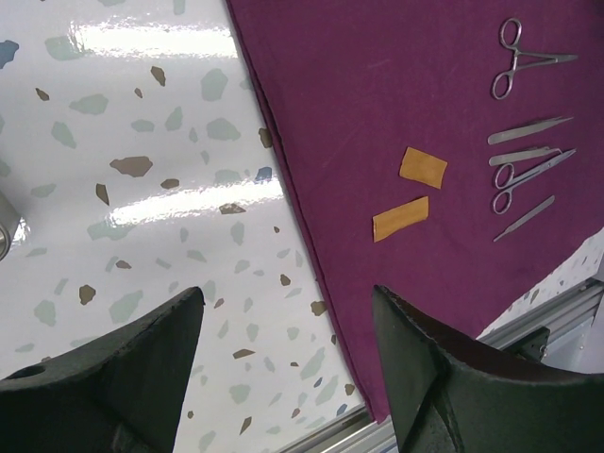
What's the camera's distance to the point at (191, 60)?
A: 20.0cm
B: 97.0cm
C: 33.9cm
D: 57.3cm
A
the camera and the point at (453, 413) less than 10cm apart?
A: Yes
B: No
A
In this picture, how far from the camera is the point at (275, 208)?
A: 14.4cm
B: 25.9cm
B
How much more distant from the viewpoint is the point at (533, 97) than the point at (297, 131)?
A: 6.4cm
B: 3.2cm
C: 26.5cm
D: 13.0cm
D
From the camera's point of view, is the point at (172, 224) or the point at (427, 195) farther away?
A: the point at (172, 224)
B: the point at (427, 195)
B
